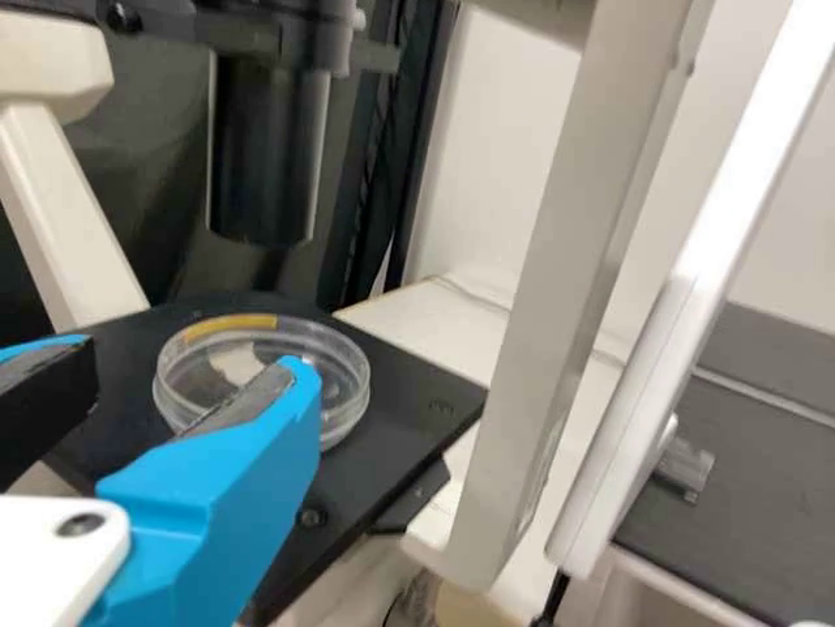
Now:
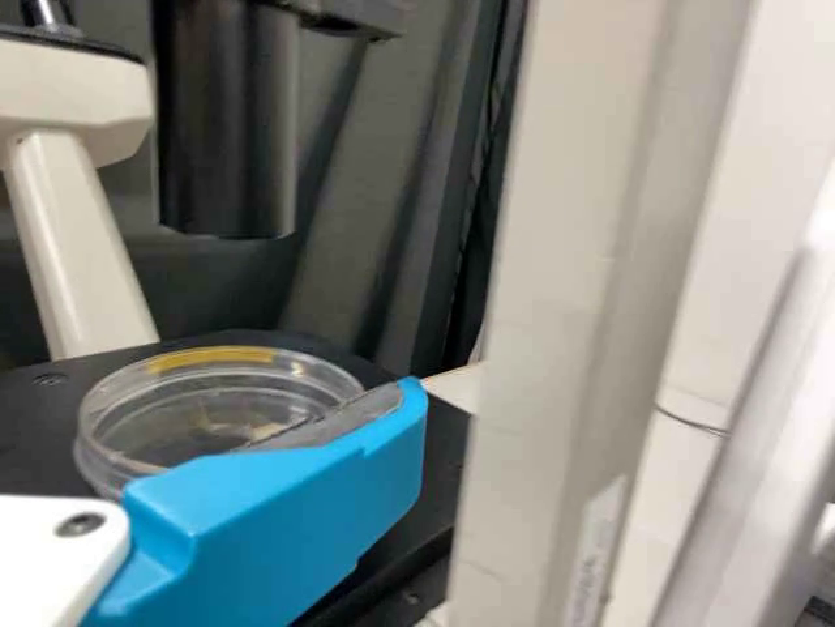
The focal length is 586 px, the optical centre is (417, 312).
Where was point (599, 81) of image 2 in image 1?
[588, 213]
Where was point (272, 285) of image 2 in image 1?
[185, 216]
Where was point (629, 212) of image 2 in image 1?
[597, 277]
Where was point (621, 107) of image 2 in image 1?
[598, 228]
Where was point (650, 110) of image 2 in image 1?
[612, 231]
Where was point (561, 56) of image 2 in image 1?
[569, 195]
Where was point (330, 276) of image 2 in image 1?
hidden
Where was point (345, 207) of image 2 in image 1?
hidden
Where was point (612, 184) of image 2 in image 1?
[590, 264]
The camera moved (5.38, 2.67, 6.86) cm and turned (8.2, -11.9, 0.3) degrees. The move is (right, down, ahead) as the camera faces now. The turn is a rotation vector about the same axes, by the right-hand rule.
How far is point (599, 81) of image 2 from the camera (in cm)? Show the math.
Same point in image 1: (588, 213)
Lens distortion: small
With the camera's turn undone = (588, 213) rotated by (-8.2, 11.9, -0.3) degrees = (727, 292)
Disparity in y = 292 - 81 = 211 px
Pixels from centre = 292 - 312 = -20 px
Depth = (focal length * move down - pixels from centre * move ahead) / disparity = (586 * 2.67 - (-20) * 6.86) / 211 = (1564.62 - (-137.2)) / 211 = 1701.82 / 211 = 8.1 cm
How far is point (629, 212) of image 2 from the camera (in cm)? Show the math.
Same point in image 1: (597, 277)
Lens distortion: small
With the camera's turn undone = (597, 277) rotated by (-8.2, 11.9, -0.3) degrees = (742, 361)
Disparity in y = 361 - 212 = 149 px
Pixels from centre = 361 - 312 = 49 px
Depth = (focal length * move down - pixels from centre * move ahead) / disparity = (586 * 2.67 - 49 * 6.86) / 149 = (1564.62 - 336.14) / 149 = 1228.48 / 149 = 8.2 cm
